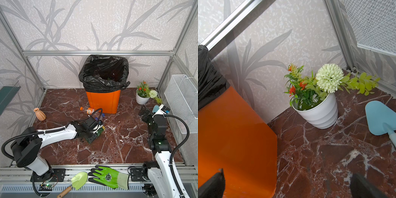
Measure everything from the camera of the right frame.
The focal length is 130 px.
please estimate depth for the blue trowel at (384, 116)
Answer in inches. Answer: It's roughly 13.6 in from the lens.
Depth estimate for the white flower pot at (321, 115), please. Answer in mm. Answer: Close to 364 mm.
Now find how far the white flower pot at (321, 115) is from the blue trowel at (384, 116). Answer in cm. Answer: Roughly 15.5 cm in a straight line.
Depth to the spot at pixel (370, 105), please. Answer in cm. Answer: The depth is 37.0 cm.
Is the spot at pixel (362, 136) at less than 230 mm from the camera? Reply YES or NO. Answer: NO
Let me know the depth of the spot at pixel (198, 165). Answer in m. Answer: Somewhere near 0.217 m.
